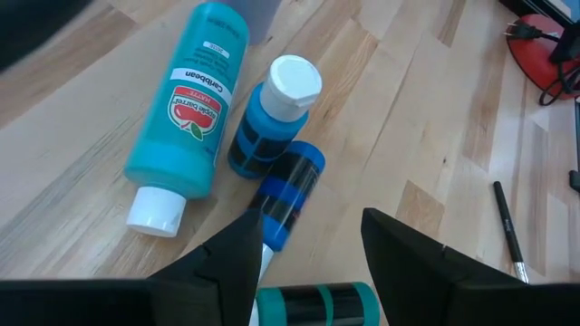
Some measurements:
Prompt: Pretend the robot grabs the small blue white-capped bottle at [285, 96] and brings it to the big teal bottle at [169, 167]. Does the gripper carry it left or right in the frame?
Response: left

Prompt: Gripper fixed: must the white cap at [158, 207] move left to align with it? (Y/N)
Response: N

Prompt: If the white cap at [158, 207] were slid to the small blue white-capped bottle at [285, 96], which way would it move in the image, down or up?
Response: up

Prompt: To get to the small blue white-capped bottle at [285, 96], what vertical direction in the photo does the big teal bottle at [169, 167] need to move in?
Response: up

